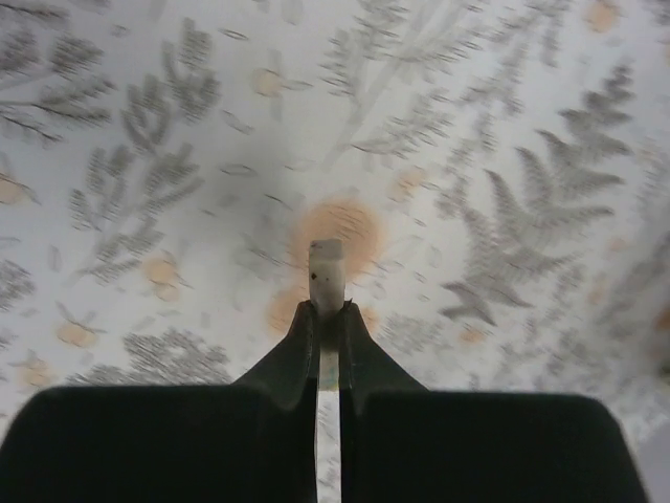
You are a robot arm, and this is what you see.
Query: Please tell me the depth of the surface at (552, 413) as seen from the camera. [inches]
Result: Roughly 1.3 in from the viewpoint.
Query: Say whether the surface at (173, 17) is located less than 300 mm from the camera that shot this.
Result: Yes
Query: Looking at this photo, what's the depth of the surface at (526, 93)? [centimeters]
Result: Around 18.5 cm.
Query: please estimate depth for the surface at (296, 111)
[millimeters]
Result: I'd say 158 mm.
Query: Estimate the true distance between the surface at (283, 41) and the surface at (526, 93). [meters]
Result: About 0.112 m, straight-line.
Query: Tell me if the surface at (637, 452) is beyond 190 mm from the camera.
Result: Yes
